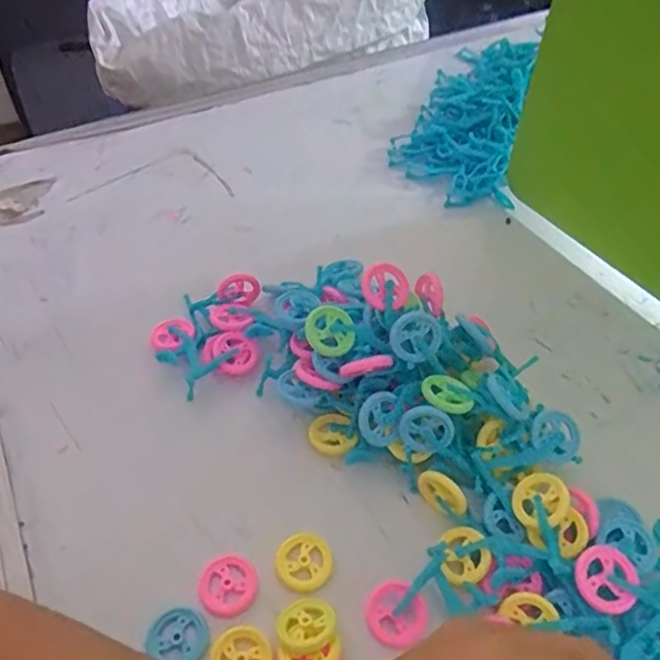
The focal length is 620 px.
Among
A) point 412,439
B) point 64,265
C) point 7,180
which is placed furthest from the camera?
point 7,180

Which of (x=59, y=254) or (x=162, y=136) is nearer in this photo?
(x=59, y=254)

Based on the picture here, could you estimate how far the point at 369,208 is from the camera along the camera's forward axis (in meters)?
0.519

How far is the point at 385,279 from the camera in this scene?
0.361 metres

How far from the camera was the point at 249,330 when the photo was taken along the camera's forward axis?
0.409 m

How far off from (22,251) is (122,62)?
26.6cm

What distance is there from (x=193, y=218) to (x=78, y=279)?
10.4 centimetres

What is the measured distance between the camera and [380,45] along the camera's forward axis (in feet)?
2.285

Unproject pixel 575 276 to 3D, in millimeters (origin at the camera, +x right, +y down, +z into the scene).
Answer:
(187, -41, 468)

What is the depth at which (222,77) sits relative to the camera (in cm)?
64.0

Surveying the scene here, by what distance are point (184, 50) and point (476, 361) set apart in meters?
0.453

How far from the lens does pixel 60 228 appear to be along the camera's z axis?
50.1cm

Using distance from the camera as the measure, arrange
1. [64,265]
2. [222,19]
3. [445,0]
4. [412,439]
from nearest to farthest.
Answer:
[412,439] < [64,265] < [222,19] < [445,0]

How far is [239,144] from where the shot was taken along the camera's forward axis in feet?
1.866

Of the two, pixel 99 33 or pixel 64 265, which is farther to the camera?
pixel 99 33

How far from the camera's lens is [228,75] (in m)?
0.641

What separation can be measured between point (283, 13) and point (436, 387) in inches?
18.72

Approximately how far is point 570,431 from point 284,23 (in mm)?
512

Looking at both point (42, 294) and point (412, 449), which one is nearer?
point (412, 449)

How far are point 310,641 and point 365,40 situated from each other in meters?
0.609

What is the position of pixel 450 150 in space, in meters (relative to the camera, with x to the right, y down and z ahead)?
(0.107, -0.159, 0.546)

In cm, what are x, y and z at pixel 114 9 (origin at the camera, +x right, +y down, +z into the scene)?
(-24.4, -36.2, 69.6)

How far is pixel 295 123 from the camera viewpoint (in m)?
0.592
